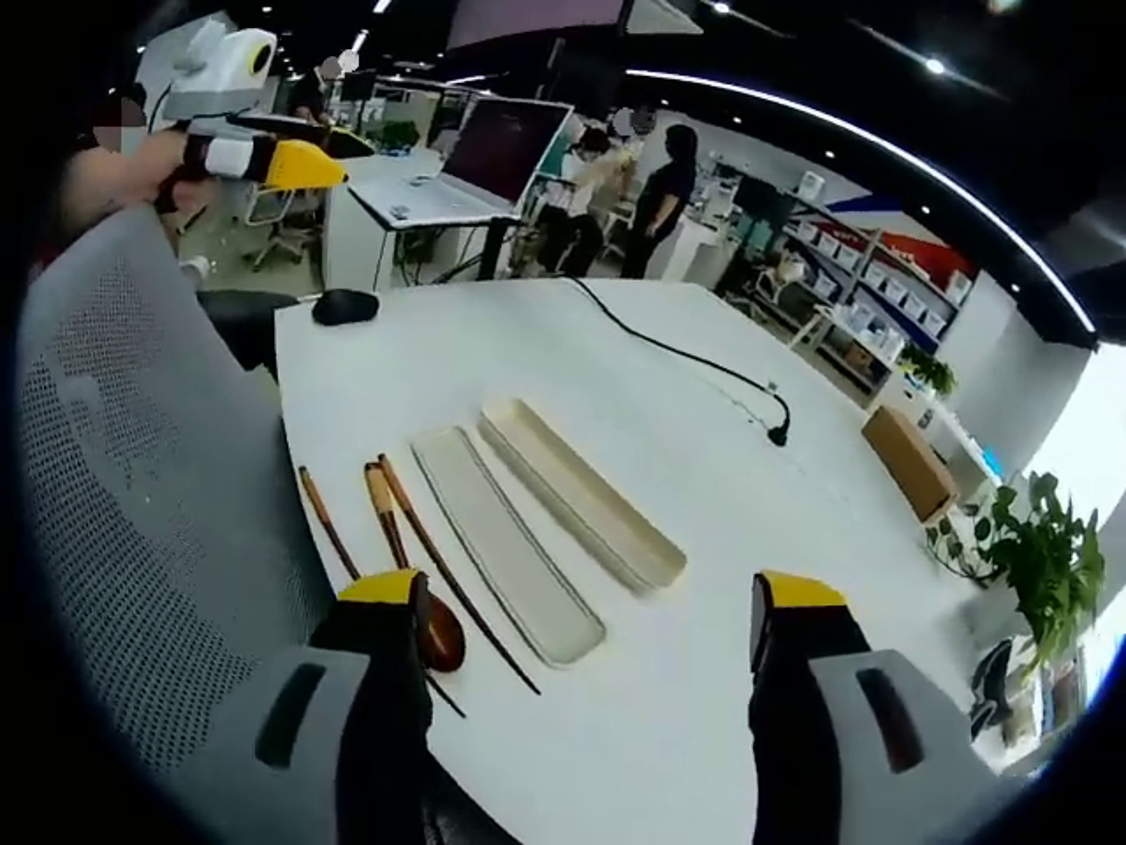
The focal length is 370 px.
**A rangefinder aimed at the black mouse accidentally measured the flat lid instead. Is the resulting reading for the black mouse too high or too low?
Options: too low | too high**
too low

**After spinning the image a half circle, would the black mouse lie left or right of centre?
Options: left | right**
right

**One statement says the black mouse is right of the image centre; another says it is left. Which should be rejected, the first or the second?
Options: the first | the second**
the first

